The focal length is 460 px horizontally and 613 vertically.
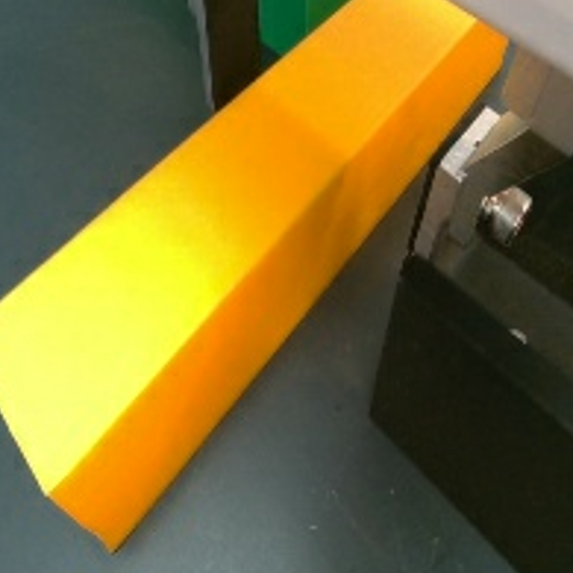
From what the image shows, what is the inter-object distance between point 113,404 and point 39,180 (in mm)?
110

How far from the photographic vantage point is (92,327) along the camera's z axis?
0.322 ft

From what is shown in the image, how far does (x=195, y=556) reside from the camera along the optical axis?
11.3 cm

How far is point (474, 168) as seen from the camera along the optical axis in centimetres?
10.9

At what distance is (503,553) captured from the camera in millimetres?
110

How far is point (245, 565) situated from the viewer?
112 millimetres

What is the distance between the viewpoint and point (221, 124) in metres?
0.129

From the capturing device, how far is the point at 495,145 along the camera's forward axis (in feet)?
0.350

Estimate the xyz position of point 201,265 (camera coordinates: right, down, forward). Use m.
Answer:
(-0.019, -0.004, 0.105)

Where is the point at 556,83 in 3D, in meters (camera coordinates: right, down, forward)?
(0.054, -0.030, 0.090)

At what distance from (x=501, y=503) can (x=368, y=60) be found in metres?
0.098

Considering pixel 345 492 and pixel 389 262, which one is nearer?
pixel 345 492

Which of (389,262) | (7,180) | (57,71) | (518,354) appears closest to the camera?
(518,354)

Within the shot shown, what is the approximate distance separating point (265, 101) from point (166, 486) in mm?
84

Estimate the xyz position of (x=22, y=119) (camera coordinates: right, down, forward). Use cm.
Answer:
(-10.9, -5.2, 18.7)

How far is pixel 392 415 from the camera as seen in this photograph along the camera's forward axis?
117 mm

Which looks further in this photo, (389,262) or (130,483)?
(389,262)

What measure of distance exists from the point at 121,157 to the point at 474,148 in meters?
0.127

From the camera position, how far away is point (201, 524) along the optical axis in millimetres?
116

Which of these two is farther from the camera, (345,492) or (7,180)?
(7,180)

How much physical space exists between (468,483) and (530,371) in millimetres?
35

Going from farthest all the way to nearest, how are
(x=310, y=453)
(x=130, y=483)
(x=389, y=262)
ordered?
(x=389, y=262) > (x=310, y=453) > (x=130, y=483)

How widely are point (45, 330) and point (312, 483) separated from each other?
0.070 metres
